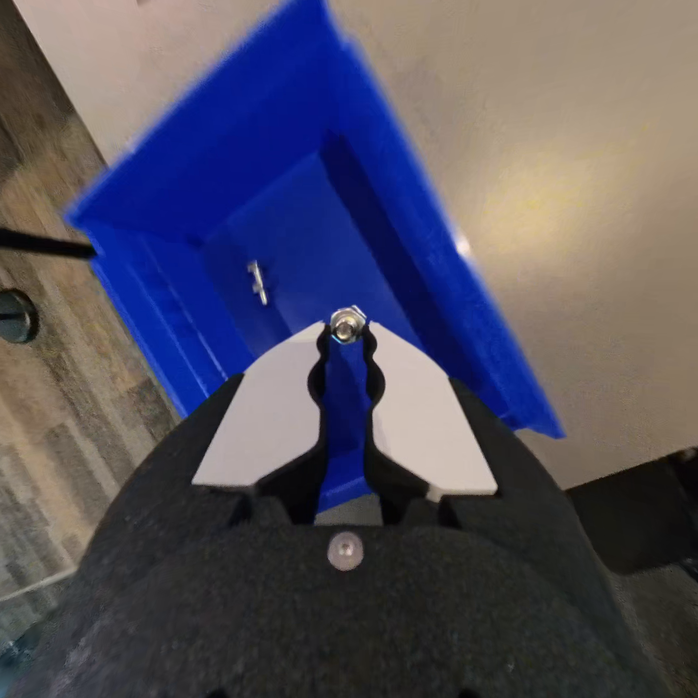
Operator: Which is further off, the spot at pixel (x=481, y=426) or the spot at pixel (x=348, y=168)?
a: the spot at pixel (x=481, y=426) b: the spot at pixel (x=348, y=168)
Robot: b
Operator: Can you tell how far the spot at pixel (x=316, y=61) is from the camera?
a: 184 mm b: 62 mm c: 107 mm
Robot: a
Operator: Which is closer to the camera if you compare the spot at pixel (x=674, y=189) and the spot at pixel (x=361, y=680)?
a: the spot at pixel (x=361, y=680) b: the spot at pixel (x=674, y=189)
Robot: a
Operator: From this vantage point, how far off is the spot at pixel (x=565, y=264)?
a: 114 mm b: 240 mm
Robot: b
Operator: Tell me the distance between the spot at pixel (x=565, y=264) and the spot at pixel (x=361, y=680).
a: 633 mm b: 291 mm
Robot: b
